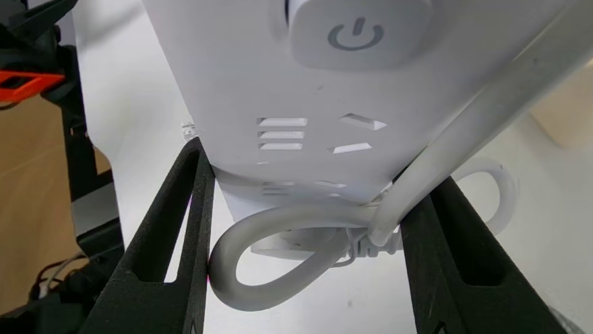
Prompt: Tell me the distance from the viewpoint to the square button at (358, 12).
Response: 2.3 inches.

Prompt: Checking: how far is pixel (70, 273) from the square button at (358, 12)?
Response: 24.5 inches.

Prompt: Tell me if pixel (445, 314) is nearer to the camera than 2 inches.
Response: No.

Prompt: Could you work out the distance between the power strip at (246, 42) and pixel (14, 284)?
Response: 69.3 inches.

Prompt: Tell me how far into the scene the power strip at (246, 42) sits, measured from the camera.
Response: 2.7 inches.

